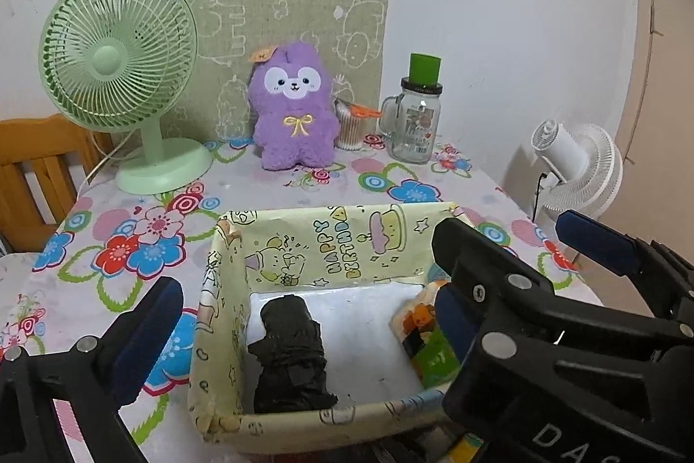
**Does dragging the green desk fan leftward take it away from the middle of the image?**
yes

**Is the x-value of the green desk fan larger than that of the small orange-and-green packet seen at column 428, row 337 in the image?**
no

